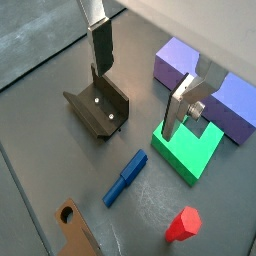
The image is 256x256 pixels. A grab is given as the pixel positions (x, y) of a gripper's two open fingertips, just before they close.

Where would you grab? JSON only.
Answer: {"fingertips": [[172, 204], [193, 250]]}

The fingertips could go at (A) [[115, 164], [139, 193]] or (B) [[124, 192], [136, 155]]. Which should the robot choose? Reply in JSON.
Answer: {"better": "A", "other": "too_narrow"}

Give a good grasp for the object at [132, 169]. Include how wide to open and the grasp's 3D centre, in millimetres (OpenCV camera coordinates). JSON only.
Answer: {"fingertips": [[118, 169], [134, 189]], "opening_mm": 42, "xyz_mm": [1, 72, 289]}

